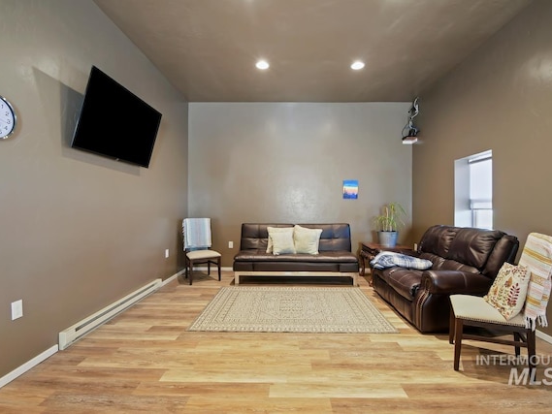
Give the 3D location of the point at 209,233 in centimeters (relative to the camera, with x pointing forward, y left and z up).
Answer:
(465, 112, -44)

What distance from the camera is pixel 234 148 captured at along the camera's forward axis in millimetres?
5080

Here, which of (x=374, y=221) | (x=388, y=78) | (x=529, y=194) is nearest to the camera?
(x=529, y=194)

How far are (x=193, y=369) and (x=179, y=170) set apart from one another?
3.45m

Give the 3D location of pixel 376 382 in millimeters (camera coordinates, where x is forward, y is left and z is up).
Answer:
(1824, -679, -1178)

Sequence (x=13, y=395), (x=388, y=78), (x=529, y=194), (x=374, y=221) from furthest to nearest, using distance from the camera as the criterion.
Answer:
(x=374, y=221)
(x=388, y=78)
(x=529, y=194)
(x=13, y=395)

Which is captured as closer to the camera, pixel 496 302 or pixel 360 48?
pixel 496 302

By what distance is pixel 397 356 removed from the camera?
214cm

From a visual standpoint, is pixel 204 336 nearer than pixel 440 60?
Yes

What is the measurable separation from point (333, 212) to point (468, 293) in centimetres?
278

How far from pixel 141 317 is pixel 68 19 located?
282 cm

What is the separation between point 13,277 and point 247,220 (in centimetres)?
341

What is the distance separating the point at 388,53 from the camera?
10.9 ft

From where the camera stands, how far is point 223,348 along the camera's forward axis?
7.54 feet

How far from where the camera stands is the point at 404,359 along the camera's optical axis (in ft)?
6.88

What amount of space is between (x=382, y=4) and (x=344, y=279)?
361 centimetres

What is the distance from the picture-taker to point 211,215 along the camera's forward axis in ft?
16.7

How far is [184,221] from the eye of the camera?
4.48 m

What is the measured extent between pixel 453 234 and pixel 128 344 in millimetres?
3486

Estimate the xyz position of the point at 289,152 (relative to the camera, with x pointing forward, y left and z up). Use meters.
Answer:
(5.03, -0.25, 0.99)

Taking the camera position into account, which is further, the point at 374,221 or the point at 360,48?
the point at 374,221

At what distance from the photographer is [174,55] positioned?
3.48 meters

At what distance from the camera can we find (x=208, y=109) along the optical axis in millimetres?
5101
